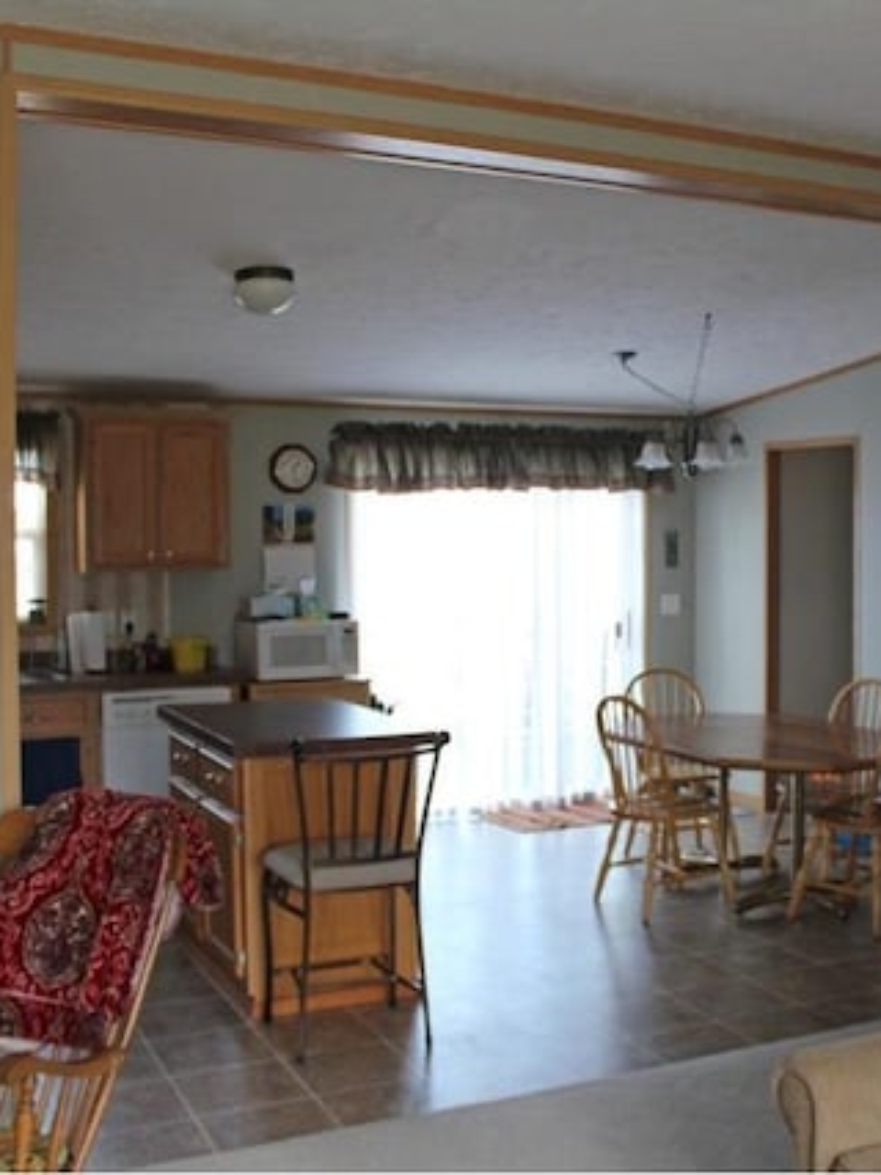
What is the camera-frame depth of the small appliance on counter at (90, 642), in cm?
699.2
